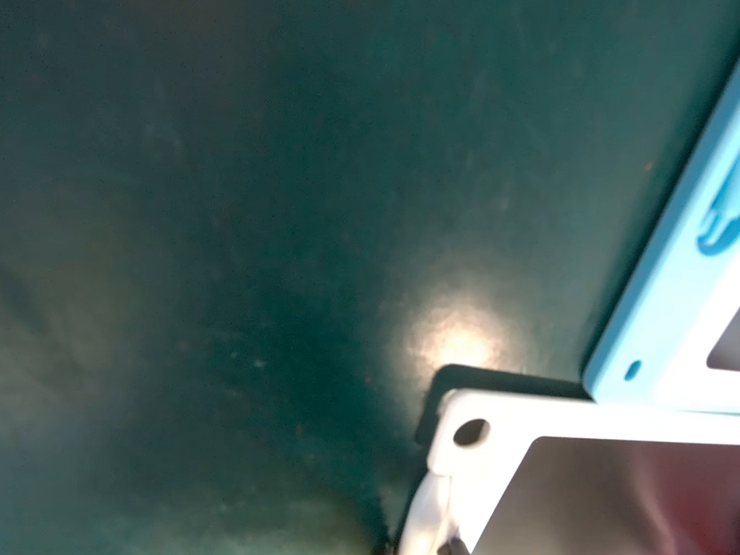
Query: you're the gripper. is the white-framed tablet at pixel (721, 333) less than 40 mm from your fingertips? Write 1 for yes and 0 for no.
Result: 0
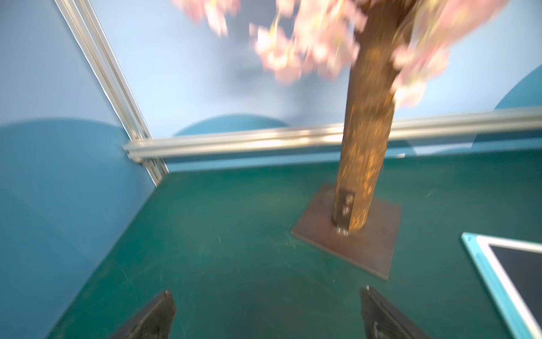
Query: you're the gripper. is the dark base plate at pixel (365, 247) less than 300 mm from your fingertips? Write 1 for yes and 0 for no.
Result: 1
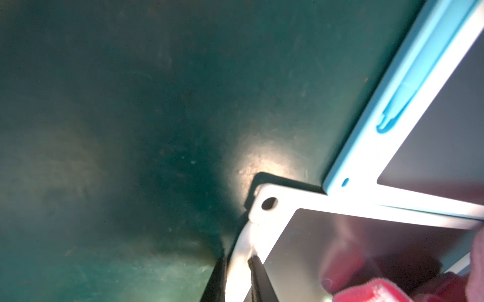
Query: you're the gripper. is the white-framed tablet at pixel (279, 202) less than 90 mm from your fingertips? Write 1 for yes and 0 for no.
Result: 1
